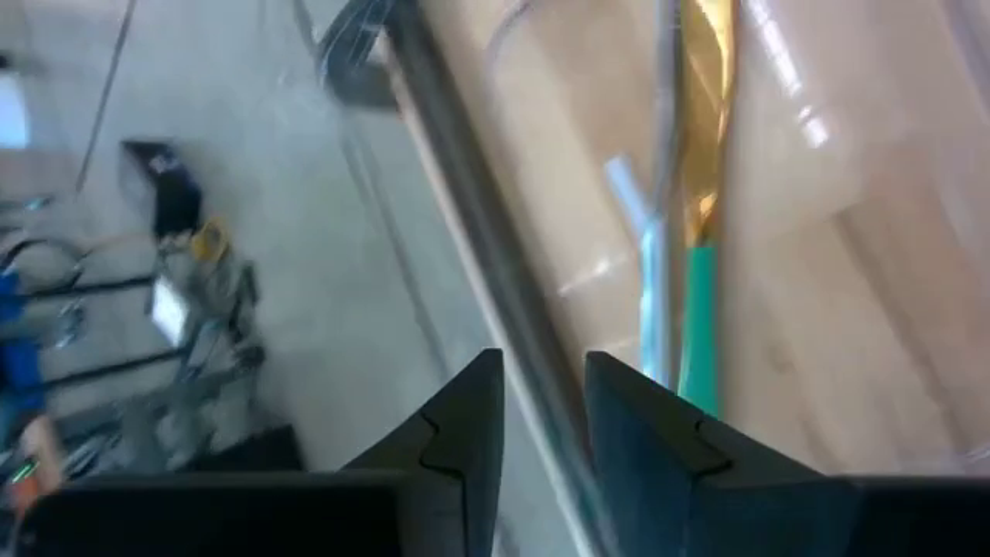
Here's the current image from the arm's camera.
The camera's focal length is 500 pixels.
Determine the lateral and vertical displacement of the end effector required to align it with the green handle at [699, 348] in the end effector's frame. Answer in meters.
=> right 0.069 m / down 0.037 m
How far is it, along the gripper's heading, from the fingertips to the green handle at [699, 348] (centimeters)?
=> 8.2 cm
